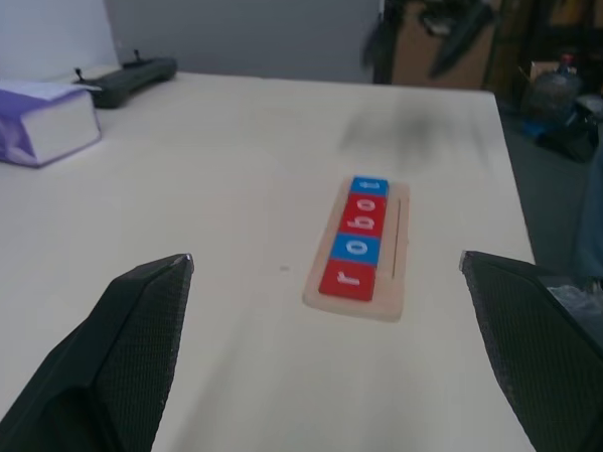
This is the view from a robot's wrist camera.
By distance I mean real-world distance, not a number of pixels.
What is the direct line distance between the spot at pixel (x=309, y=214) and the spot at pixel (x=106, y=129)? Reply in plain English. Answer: Straight-line distance, the spot at pixel (x=309, y=214) to the spot at pixel (x=106, y=129): 13.3 inches.
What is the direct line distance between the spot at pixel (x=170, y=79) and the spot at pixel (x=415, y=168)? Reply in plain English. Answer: Straight-line distance, the spot at pixel (x=170, y=79) to the spot at pixel (x=415, y=168): 20.2 inches.
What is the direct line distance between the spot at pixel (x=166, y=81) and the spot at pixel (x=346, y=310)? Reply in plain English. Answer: Straight-line distance, the spot at pixel (x=166, y=81) to the spot at pixel (x=346, y=310): 24.4 inches.
